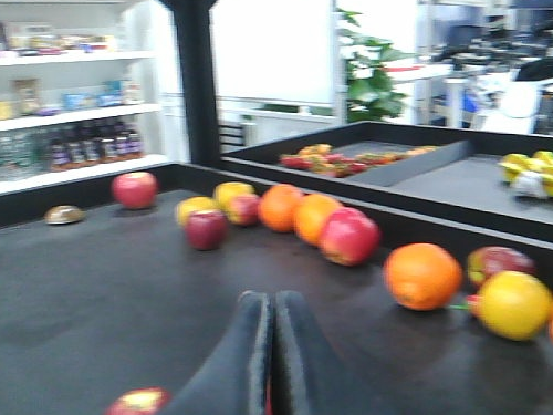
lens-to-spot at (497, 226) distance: 0.9m
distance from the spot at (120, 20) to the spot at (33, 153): 1.0m
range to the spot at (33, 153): 2.9m
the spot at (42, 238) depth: 1.1m
